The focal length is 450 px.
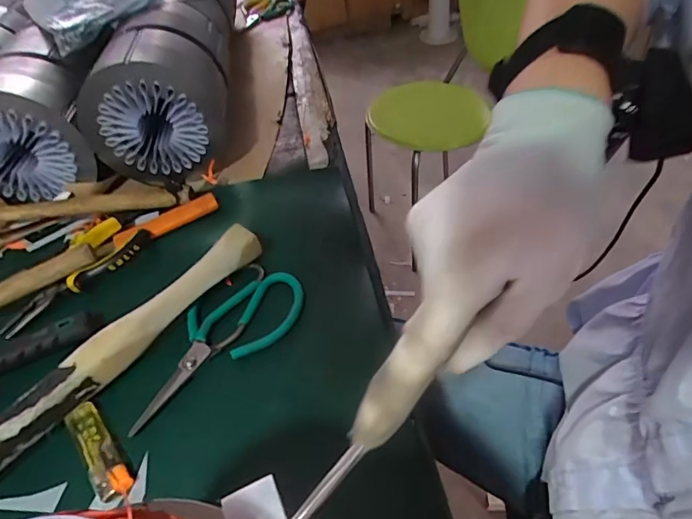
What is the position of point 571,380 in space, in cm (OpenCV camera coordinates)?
(20.4, 10.9, 39.3)

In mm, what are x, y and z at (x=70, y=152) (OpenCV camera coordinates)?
(-328, -128, 572)

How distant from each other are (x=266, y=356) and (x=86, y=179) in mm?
374

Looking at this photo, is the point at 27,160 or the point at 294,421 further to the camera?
the point at 27,160

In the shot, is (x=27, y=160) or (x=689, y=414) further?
(x=27, y=160)

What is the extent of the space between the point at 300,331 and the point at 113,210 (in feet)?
1.003

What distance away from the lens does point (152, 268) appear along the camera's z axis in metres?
0.548

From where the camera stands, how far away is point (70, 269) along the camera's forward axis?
0.487 metres

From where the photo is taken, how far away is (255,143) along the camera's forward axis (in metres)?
0.641

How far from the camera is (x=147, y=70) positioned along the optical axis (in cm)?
51.3

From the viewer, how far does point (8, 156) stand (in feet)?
1.848

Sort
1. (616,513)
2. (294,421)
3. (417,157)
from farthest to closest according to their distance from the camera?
(417,157), (294,421), (616,513)

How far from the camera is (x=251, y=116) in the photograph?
26.40 inches

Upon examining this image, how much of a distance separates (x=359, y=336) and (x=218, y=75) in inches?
16.66

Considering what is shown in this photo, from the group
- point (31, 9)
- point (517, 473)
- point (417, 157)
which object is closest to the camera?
point (517, 473)

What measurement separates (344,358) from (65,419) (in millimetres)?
229

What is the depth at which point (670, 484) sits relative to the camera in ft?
0.708

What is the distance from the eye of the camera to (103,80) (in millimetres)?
514

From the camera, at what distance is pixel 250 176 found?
0.612 m

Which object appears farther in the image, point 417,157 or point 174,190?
point 417,157

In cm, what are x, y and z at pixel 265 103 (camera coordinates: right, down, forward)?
(-12.6, -24.7, 73.2)

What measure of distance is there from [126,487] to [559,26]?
1.365 ft

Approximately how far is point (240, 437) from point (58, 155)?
16.70 inches
